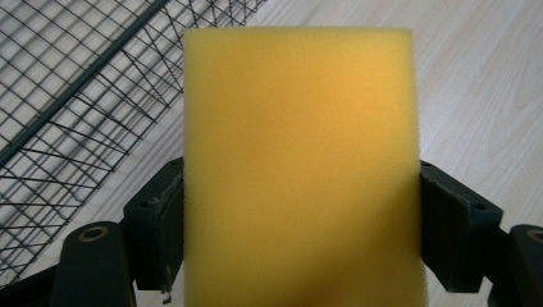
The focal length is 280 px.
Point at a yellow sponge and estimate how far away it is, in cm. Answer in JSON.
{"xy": [302, 223], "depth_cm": 7.2}
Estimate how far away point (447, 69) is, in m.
0.20
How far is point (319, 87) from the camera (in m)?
0.07
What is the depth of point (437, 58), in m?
0.20
